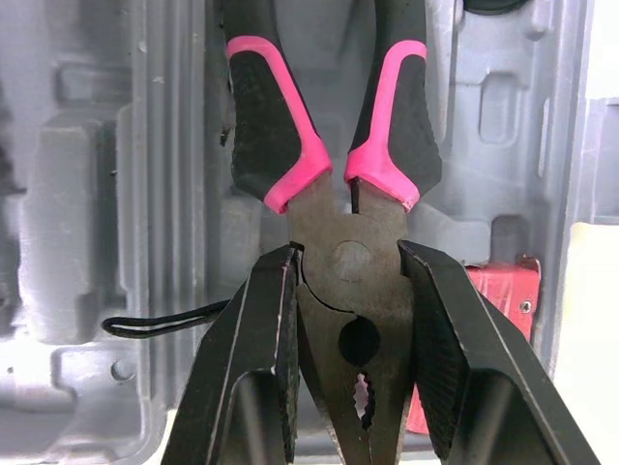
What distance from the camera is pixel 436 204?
12.1 cm

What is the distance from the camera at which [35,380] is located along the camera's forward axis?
0.119m

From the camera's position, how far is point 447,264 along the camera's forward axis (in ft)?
0.249

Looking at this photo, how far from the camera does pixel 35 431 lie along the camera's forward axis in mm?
112

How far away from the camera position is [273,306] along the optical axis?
67 mm

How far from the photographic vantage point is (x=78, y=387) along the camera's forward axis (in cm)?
11.9

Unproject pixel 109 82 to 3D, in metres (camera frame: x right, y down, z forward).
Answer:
(-0.055, -0.041, 0.103)

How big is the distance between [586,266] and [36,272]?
0.555 feet

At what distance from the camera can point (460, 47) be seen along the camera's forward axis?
0.380 ft

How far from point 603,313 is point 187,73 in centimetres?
16.3

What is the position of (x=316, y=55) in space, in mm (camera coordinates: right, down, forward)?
(2, -52, 111)

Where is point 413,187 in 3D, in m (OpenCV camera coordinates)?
(0.023, -0.010, 0.083)

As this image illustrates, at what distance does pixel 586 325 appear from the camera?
13.6cm

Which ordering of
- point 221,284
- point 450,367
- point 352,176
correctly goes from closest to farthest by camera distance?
point 450,367 → point 352,176 → point 221,284

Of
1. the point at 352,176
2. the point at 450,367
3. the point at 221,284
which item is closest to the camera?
the point at 450,367

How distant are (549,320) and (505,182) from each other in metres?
0.049

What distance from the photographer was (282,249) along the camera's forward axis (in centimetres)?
8.6

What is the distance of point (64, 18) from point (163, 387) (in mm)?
106

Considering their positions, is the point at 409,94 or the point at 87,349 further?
the point at 87,349

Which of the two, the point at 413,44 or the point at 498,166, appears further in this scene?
the point at 498,166

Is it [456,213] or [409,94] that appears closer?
[409,94]

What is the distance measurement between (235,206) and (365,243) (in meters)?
0.042

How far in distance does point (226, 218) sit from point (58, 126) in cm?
5.1
